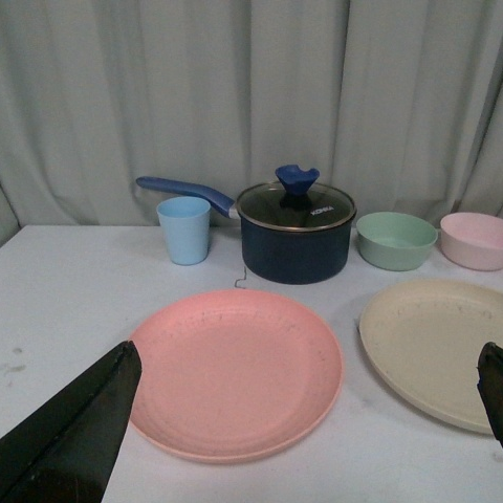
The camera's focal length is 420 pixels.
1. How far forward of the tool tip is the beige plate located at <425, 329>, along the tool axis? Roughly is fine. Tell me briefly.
Close to 306 millimeters.
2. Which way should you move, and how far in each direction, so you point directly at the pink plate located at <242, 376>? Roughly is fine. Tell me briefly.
It needs 28 millimeters to the left and 253 millimeters down.
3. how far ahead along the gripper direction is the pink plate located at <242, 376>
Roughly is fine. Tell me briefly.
About 235 millimeters, forward only.
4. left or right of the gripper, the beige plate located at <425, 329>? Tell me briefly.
Hmm, right.
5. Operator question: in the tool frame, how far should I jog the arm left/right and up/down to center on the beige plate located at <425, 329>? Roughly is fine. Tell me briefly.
You'd move 185 millimeters to the right and 250 millimeters down.
